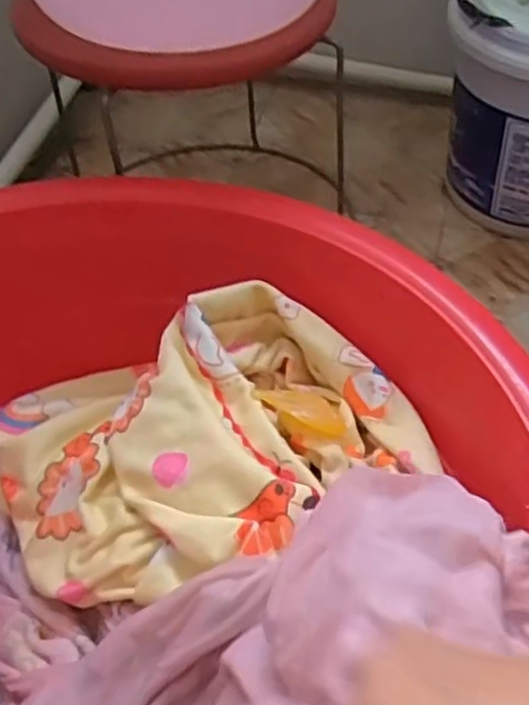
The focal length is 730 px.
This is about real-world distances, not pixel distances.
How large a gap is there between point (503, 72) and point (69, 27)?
423mm

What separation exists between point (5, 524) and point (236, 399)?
0.769ft

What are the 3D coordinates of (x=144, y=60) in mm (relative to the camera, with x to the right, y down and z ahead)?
(-99, -243, 612)

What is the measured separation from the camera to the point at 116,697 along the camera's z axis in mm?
482

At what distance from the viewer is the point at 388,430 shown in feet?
1.826

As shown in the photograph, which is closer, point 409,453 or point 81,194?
point 409,453

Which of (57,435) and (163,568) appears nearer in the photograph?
(163,568)

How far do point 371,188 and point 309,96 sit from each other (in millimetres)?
229

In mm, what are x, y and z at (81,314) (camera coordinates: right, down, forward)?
(-166, -35, 680)

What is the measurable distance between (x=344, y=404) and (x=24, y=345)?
0.981 ft

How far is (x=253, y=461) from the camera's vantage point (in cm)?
52.0

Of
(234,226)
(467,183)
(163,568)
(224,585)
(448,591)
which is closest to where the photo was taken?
(448,591)

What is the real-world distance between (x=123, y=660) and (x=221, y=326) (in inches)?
10.38

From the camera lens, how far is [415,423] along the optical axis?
55.7 centimetres

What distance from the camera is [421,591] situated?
34.8 cm

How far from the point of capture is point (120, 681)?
0.485 m

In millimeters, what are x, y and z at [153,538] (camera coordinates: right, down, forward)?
(-77, 130, 524)

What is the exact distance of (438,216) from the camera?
91.4cm

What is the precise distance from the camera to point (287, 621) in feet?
1.229

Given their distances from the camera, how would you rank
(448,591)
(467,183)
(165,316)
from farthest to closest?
(467,183), (165,316), (448,591)

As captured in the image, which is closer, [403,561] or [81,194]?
[403,561]

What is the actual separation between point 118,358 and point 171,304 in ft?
0.253

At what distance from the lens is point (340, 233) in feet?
1.935
